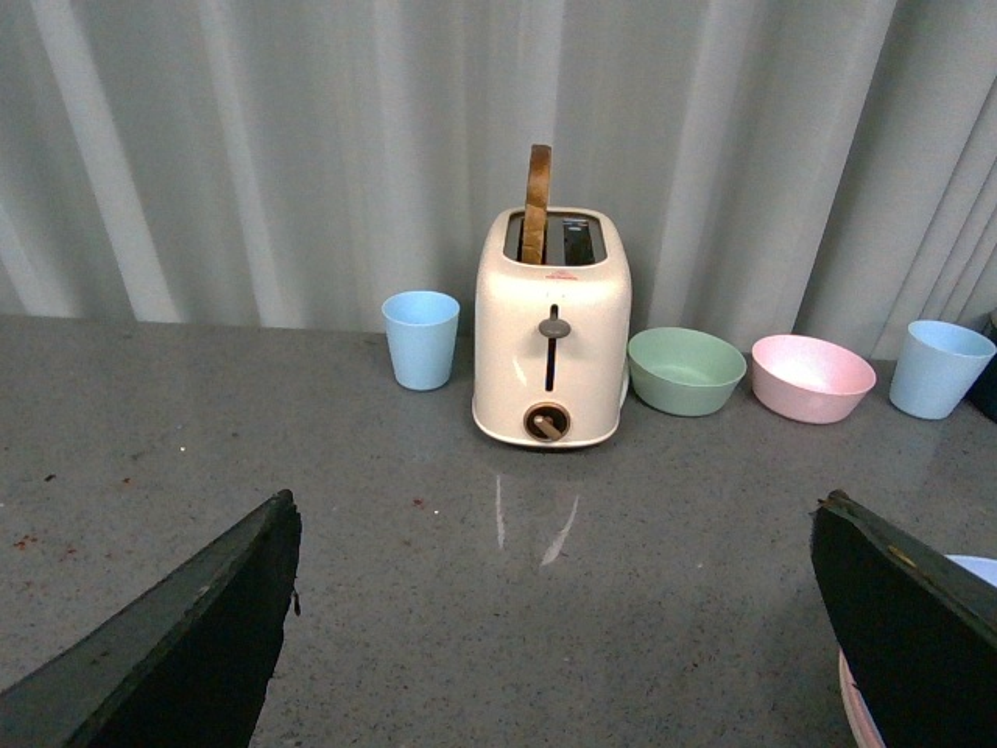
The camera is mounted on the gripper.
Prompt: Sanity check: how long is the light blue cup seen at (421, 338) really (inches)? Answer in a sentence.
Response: It's 4.2 inches long.

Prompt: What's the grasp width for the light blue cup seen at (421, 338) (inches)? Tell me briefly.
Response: 2.6 inches, roughly.

